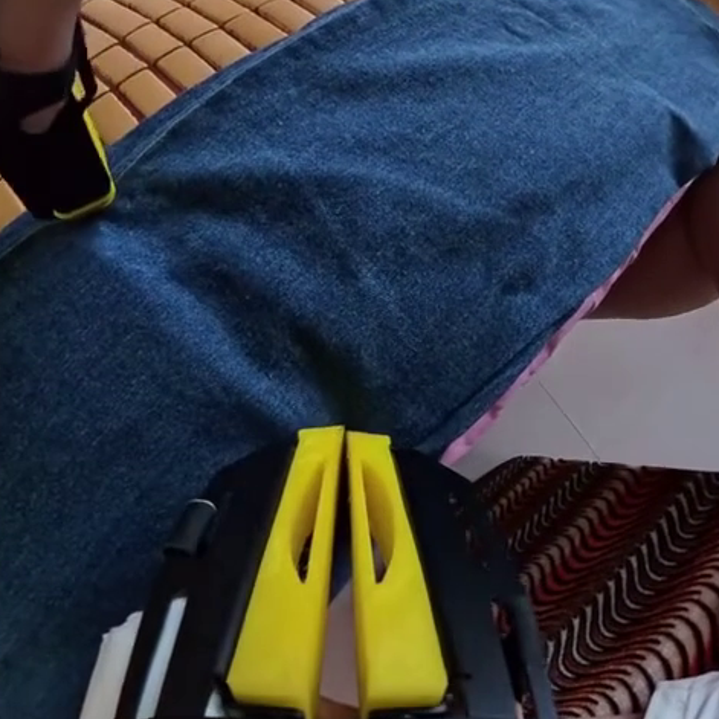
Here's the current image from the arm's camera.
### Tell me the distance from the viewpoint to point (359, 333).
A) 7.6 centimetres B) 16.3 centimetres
B

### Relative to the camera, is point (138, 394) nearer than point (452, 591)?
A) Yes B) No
B

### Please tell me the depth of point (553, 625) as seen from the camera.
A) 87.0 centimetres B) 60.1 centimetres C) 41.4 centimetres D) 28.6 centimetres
D

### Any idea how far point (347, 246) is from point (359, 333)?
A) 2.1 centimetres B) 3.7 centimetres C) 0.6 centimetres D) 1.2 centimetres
B

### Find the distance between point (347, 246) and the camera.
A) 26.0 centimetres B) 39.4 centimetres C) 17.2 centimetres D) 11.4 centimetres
C

